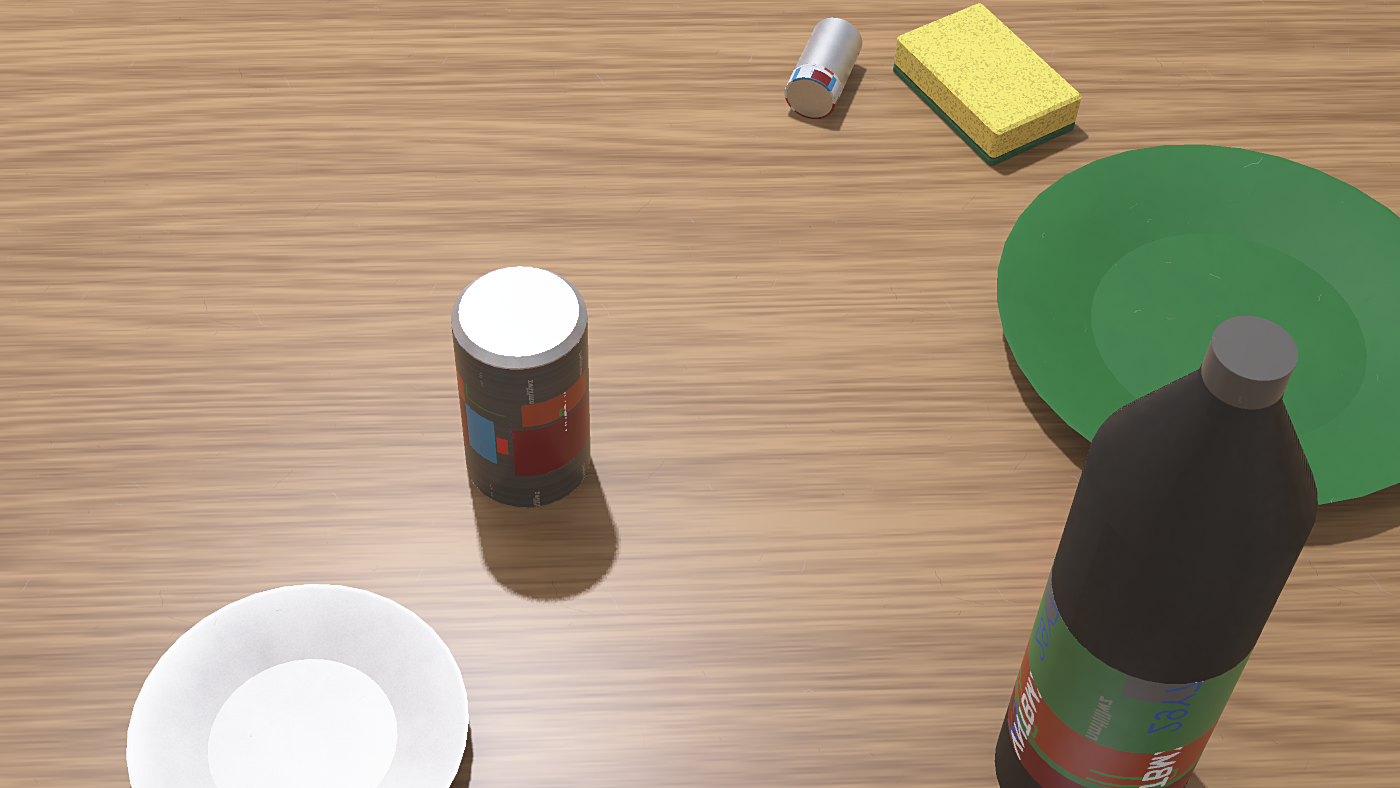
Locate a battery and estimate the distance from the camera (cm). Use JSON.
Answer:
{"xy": [823, 68], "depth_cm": 116.9}

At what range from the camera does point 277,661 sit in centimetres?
92.4

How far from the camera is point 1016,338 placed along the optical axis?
104.9cm

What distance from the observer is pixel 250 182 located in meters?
1.137

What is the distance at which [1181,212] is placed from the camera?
113.4 cm

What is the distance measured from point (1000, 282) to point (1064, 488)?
13.2 centimetres

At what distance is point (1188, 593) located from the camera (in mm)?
709

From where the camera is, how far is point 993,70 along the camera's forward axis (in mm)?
1177

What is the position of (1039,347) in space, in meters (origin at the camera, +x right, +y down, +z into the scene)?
(0.188, -0.026, 1.052)

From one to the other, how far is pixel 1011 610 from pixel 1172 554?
0.881 ft

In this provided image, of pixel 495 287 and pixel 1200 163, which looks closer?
pixel 495 287

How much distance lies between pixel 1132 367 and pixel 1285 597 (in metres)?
0.160

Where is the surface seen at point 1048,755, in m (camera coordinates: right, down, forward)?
(0.154, 0.160, 0.836)

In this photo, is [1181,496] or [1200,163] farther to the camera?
[1200,163]

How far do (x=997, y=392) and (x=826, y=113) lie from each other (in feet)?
0.760

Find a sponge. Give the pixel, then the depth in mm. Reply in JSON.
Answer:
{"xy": [986, 84], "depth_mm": 1169}

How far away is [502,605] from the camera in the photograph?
954 mm

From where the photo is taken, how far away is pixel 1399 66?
123.7 cm

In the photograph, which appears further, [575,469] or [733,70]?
[733,70]
